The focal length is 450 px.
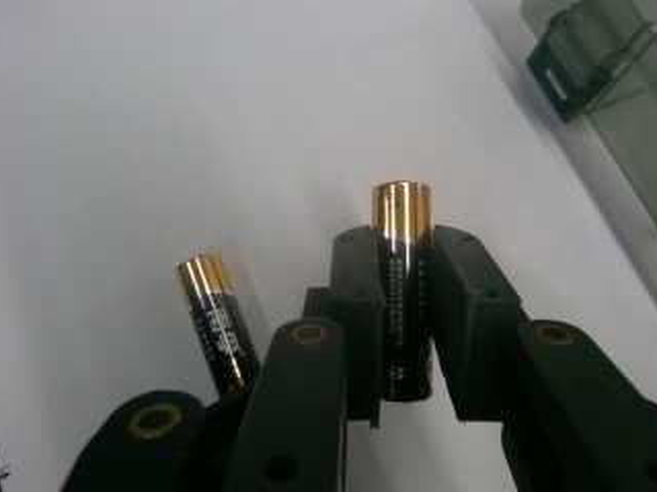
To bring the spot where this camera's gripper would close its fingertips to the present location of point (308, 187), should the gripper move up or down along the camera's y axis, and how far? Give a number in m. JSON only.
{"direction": "up", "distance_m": 0.026}

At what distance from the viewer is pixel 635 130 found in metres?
0.128

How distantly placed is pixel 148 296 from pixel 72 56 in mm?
99

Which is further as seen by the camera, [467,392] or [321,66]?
[321,66]

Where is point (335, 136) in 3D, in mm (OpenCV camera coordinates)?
(3, -39, 158)

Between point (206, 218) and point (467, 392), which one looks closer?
point (467, 392)

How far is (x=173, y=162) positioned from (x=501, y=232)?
11.5 cm

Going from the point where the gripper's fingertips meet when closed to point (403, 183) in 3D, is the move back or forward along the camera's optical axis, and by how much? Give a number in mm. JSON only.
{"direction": "back", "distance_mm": 18}

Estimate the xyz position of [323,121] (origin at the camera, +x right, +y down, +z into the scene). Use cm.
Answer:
(-0.2, -4.4, 15.9)

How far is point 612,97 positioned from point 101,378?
0.180m

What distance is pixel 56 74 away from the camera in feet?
0.565

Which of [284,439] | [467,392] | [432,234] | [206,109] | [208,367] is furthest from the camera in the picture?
[206,109]

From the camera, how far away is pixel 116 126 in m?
0.165

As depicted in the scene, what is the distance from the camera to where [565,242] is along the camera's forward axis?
0.142m

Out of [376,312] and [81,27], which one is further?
[81,27]

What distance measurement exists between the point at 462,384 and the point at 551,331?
0.017 meters

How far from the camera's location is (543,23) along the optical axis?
0.503 ft

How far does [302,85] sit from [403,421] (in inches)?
4.73

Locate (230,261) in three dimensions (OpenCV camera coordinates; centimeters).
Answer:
(-3.2, 0.5, 14.9)

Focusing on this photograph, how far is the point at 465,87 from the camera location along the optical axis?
6.24 inches

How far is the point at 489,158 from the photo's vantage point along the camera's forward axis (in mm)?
151

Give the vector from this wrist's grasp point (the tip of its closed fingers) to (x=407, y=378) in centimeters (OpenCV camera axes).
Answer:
(-0.1, 2.1, -2.1)

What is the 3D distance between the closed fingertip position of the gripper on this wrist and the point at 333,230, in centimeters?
4.2

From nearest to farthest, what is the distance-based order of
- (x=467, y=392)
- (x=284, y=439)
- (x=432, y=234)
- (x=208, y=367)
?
(x=284, y=439), (x=467, y=392), (x=432, y=234), (x=208, y=367)

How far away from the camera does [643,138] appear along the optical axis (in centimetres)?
12.7

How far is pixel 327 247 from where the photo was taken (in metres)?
0.148
